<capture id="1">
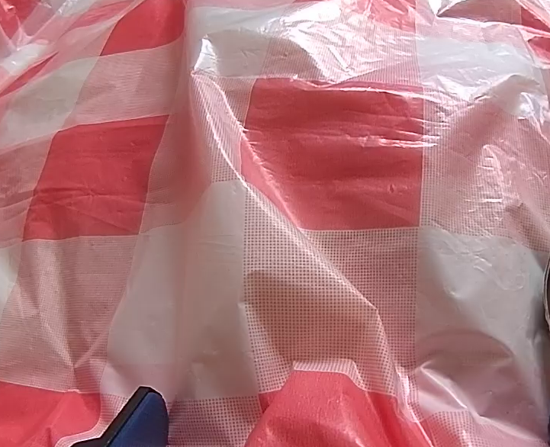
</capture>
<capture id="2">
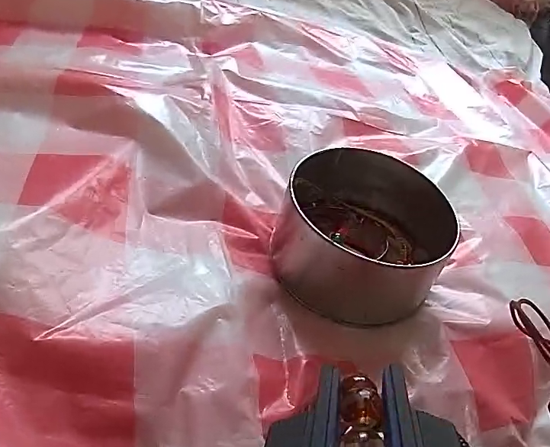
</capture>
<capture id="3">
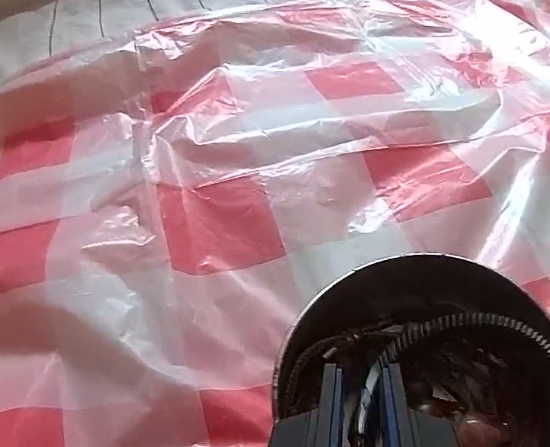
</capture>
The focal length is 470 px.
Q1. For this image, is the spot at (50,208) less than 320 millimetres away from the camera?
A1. yep

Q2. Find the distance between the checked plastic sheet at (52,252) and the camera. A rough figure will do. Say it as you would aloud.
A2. one hundred ninety-six millimetres

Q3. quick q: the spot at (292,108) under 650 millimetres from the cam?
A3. yep

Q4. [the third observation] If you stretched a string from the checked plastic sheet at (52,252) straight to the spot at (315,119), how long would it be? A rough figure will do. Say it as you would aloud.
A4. one hundred sixty-five millimetres

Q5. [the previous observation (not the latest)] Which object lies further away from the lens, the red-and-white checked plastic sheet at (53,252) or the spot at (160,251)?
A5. the spot at (160,251)

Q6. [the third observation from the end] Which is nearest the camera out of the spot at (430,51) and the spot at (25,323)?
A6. the spot at (25,323)

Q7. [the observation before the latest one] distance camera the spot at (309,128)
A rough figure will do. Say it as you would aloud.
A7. three hundred fifty-seven millimetres

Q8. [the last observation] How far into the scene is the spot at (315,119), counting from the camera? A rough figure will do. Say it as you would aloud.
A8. two hundred seventy-six millimetres

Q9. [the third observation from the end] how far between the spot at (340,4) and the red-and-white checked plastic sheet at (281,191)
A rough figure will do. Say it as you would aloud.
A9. one hundred fourteen millimetres

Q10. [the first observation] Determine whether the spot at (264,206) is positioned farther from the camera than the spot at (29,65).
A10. nope

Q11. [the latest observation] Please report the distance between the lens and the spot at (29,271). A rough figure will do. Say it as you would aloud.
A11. one hundred eighty-five millimetres

